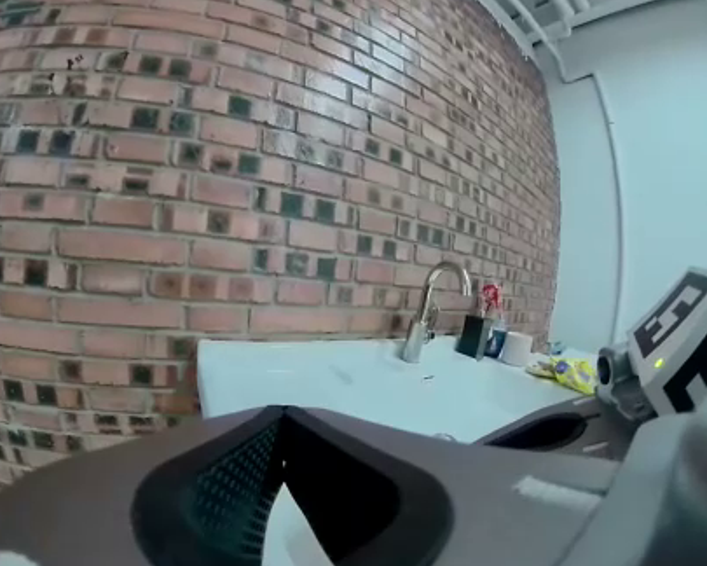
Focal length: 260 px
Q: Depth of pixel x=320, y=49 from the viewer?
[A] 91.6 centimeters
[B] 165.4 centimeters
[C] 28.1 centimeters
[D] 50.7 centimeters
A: D
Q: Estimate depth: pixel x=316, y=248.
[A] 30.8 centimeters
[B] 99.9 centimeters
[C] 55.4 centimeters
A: C
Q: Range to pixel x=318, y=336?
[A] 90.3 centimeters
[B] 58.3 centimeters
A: B
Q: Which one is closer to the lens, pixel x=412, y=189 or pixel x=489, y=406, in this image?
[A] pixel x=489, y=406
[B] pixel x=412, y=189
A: A
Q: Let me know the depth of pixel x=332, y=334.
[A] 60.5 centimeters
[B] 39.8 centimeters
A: A
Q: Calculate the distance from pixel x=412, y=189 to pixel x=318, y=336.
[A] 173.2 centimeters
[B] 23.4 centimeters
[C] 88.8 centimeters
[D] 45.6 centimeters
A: D
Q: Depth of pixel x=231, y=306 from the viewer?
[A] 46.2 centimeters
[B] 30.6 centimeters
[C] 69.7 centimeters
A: A
